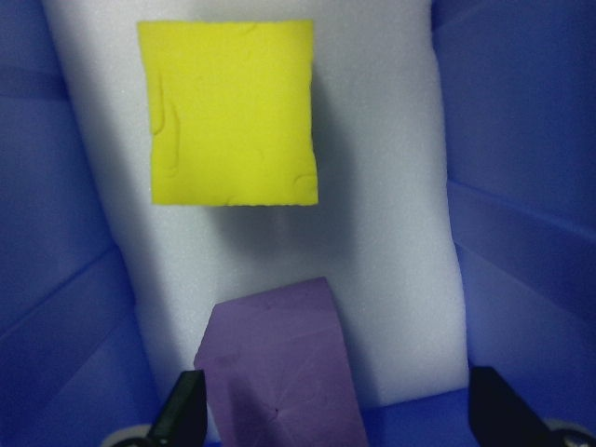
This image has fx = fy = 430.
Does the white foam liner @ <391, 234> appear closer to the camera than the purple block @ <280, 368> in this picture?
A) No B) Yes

A) No

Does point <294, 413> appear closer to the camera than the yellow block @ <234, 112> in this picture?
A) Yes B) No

B) No

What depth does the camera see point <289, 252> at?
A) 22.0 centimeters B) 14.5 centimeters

A) 22.0 centimeters

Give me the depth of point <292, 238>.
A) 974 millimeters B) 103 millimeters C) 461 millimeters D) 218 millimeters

D) 218 millimeters

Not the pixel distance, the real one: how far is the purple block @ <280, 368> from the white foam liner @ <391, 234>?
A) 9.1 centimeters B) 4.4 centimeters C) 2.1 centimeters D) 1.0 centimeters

A) 9.1 centimeters

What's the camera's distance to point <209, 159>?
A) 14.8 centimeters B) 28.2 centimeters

A) 14.8 centimeters

